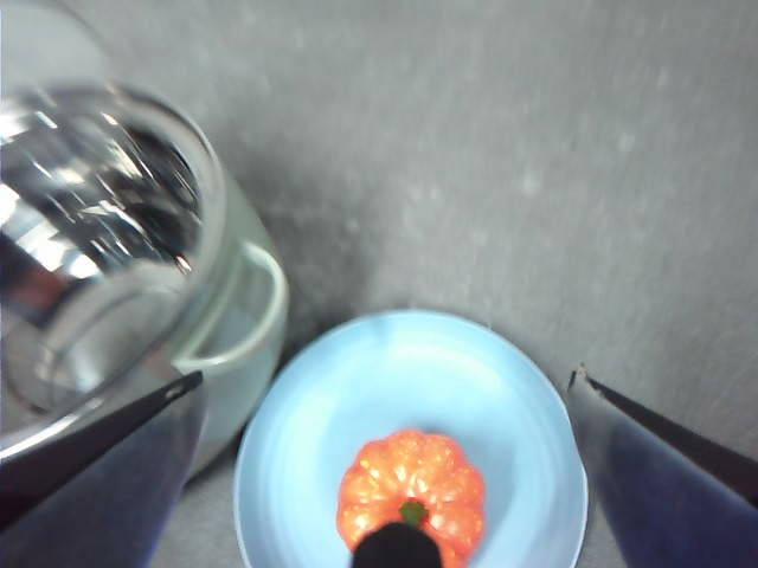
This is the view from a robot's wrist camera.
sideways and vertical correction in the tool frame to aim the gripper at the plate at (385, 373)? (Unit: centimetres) left 0.1 cm, down 11.5 cm
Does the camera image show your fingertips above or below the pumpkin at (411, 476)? above
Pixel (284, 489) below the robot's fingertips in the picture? yes
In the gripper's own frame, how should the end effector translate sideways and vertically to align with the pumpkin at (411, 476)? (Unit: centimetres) right 1.2 cm, down 11.8 cm
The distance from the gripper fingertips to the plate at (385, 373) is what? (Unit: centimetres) 22.9 cm
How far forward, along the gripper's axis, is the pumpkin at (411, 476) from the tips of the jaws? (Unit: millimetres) 103 mm
